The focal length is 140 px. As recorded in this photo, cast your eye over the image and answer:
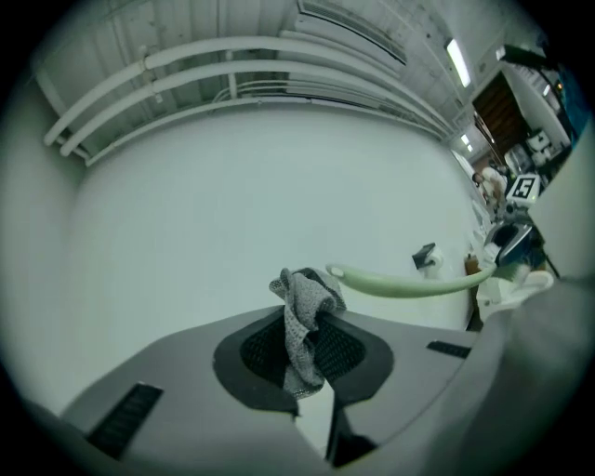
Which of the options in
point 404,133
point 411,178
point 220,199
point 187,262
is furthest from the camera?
point 404,133

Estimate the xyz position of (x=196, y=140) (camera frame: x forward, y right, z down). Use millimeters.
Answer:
(638, -604, -590)

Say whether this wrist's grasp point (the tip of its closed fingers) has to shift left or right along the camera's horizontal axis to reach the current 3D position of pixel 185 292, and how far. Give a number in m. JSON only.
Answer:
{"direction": "left", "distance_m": 0.418}

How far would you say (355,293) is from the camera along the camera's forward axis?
58.2 cm

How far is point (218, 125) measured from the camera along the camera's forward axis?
70.9 centimetres

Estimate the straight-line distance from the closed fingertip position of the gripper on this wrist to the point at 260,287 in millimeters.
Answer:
429

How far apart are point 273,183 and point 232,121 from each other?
2.089 feet

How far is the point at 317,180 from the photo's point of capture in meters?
0.718

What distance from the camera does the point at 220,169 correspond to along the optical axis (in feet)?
1.999

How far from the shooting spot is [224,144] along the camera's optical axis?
2.184ft

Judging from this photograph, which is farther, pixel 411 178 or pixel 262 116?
pixel 411 178

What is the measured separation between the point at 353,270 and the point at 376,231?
27.5cm

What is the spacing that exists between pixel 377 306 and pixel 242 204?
30.84 inches

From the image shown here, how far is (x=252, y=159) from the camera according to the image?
2.195 feet

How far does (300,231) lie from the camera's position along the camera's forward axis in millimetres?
603

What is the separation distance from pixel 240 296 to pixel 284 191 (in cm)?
48.7

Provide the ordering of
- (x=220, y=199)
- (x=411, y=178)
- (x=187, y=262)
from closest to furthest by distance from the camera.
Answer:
(x=187, y=262) → (x=220, y=199) → (x=411, y=178)

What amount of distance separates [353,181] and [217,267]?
84.5 centimetres

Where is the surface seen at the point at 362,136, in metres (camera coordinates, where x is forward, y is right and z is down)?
(1.011, 0.573, -0.902)

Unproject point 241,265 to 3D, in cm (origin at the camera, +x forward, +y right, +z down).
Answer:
(50.2, -20.9, 10.1)

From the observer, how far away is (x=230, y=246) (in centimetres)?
51.3

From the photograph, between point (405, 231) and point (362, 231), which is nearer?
point (362, 231)

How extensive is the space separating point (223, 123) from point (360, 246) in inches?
45.37

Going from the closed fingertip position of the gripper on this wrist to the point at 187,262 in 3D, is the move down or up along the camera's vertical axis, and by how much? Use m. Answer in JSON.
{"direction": "down", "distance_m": 0.039}

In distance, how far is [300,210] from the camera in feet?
2.084

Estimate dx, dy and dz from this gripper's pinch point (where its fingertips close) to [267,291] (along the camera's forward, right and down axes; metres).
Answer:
(0.385, -0.117, 0.143)

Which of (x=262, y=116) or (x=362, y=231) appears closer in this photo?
(x=362, y=231)
